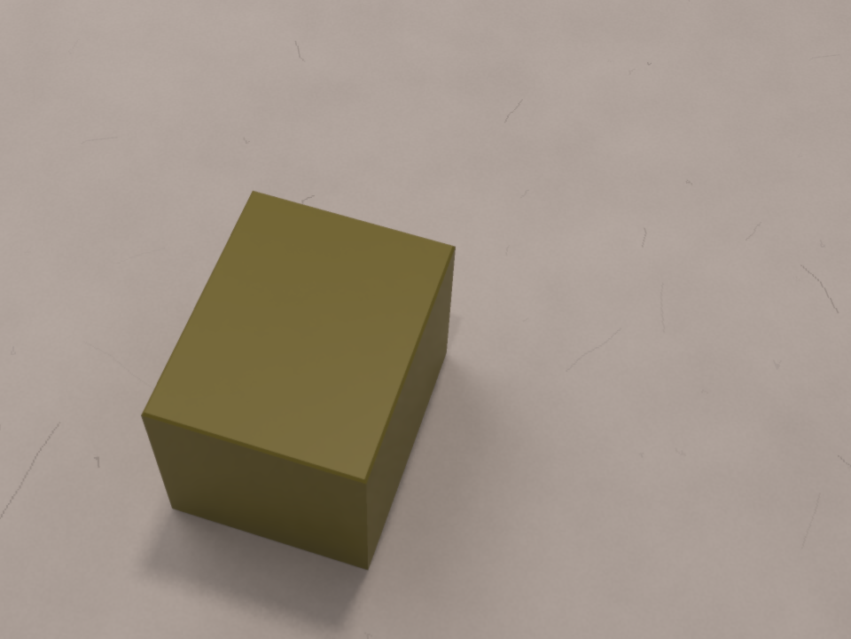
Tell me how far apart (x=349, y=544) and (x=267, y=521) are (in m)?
0.02

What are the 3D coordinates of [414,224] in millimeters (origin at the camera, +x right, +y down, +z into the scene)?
(-3, -24, 328)

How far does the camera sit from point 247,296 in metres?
0.26

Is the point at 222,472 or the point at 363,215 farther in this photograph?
the point at 363,215

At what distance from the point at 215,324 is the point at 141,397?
0.05 m

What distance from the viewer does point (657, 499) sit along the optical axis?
289 mm

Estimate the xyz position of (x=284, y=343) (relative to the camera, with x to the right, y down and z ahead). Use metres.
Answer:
(-0.028, 0.005, 0.256)

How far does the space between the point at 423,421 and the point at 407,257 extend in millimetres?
47

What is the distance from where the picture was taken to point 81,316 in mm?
310

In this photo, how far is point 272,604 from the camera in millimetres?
273

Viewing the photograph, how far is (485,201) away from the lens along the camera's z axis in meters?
0.33

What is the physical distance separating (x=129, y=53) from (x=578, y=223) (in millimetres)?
134

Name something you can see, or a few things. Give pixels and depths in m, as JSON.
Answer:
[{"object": "block", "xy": [303, 377], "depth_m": 0.252}]

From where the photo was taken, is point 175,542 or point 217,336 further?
point 175,542

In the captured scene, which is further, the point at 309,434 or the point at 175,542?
the point at 175,542

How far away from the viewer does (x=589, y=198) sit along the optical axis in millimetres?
334

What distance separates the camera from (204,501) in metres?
0.27

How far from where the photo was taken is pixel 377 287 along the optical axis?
0.865 ft
